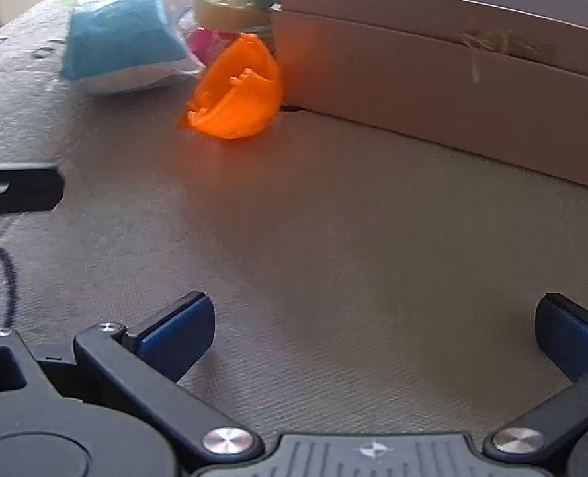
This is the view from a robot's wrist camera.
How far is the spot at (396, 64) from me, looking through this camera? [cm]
Approx. 18.5 centimetres.
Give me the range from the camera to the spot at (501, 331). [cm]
Approx. 14.9 centimetres.
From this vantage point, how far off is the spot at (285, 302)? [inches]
Approx. 6.6 inches.
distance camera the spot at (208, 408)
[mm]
Approx. 70 millimetres.
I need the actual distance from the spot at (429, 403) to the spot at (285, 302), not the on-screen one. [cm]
Approx. 5.9 centimetres.
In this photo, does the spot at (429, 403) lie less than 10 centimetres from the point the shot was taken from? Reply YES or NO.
NO.
